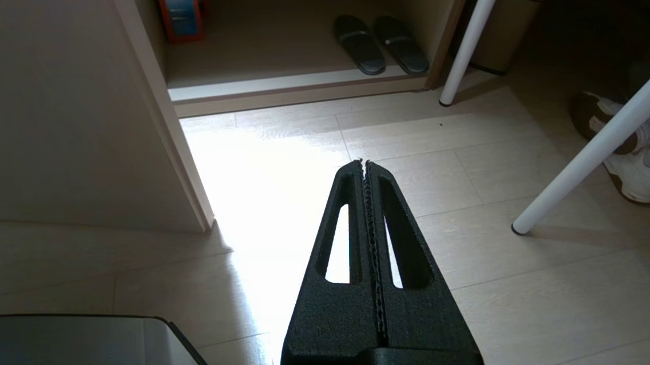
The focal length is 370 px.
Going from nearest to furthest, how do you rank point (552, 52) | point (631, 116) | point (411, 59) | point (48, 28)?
1. point (48, 28)
2. point (631, 116)
3. point (411, 59)
4. point (552, 52)

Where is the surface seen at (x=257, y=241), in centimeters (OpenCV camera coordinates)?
(-15.8, 14.1, 86.6)

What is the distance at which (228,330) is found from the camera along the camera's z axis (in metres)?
0.750

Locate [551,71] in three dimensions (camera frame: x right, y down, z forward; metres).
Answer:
(0.786, -0.385, 1.276)

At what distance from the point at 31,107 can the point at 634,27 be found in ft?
6.413

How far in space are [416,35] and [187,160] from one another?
0.860 meters

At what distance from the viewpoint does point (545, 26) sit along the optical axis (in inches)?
56.40

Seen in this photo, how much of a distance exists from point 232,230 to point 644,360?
934 millimetres

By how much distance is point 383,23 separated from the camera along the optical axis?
1219 mm

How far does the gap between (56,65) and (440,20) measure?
93.1 cm

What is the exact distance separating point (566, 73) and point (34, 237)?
64.74 inches

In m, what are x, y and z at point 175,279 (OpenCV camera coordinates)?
(-0.329, 0.213, 0.804)

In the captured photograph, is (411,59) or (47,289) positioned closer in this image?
(47,289)

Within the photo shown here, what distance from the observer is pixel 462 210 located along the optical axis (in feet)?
3.097

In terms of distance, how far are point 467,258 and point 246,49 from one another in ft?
2.876

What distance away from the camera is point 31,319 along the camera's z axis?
49.3 centimetres

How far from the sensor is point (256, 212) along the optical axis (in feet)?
2.983

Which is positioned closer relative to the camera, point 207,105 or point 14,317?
point 14,317

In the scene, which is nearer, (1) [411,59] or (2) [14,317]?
(2) [14,317]

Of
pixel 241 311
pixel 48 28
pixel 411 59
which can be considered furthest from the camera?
pixel 411 59

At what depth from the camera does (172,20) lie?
108.9cm

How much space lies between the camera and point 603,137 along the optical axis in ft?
2.070

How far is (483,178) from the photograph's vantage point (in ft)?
3.293
